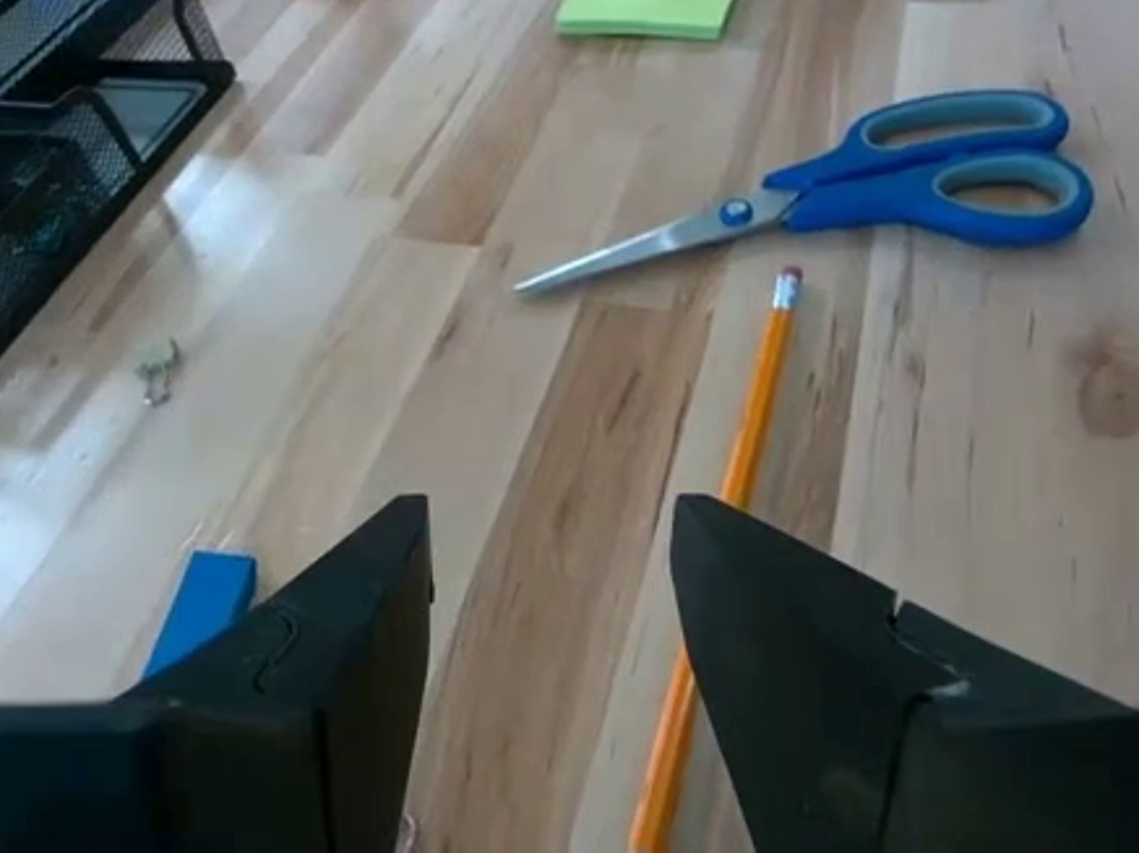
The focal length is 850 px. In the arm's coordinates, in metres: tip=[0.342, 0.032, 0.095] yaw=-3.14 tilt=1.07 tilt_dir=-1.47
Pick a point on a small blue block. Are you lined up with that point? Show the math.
Small blue block: pixel (220, 575)
Spot straight below the gripper: (626, 785)
Gap right in the picture ≈ -0.109 m
Gap up in the picture ≈ 0.061 m
Picture right, in the arm's axes = (cos(yaw), sin(yaw)) = (cos(-3.14), sin(-3.14)) = (-1.000, -0.002)
Picture up, in the arm's axes = (-sin(yaw), cos(yaw)) = (0.002, -1.000)
Move = gap right · picture right + gap up · picture up = -0.109 · (-1.000, -0.002) + 0.061 · (0.002, -1.000) = (0.109, -0.061) m
Target = tip + move = (0.342, 0.032) + (0.109, -0.061) = (0.451, -0.029) m
Distance to move = √(0.109² + (-0.061)²) = 0.125 m
Lined up (within 0.02 m)? 0.125 ≥ 0.02, so no
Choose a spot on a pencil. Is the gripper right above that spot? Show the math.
Pencil: pixel (655, 809)
Spot straight below the gripper: (626, 785)
Gap right in the picture ≈ 0.006 m
Gap up in the picture ≈ -0.005 m
Picture right, in the arm's axes = (cos(yaw), sin(yaw)) = (cos(-3.14), sin(-3.14)) = (-1.000, -0.002)
Picture up, in the arm's axes = (-sin(yaw), cos(yaw)) = (0.002, -1.000)
Move = gap right · picture right + gap up · picture up = 0.006 · (-1.000, -0.002) + (-0.005) · (0.002, -1.000) = (-0.006, 0.005) m
Target = tip + move = (0.342, 0.032) + (-0.006, 0.005) = (0.336, 0.037) m
Distance to move = √((-0.006)² + 0.005²) = 0.008 m
Lined up (within 0.02 m)? 0.008 < 0.02, so yes
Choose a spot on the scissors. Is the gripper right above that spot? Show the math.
Scissors: pixel (882, 183)
Spot straight below the gripper: (626, 785)
Gap right in the picture ≈ 0.104 m
Gap up in the picture ≈ 0.177 m
Picture right, in the arm's axes = (cos(yaw), sin(yaw)) = (cos(-3.14), sin(-3.14)) = (-1.000, -0.002)
Picture up, in the arm's axes = (-sin(yaw), cos(yaw)) = (0.002, -1.000)
Move = gap right · picture right + gap up · picture up = 0.104 · (-1.000, -0.002) + 0.177 · (0.002, -1.000) = (-0.104, -0.177) m
Target = tip + move = (0.342, 0.032) + (-0.104, -0.177) = (0.238, -0.145) m
Distance to move = √((-0.104)² + (-0.177)²) = 0.205 m
Lined up (within 0.02 m)? 0.205 ≥ 0.02, so no
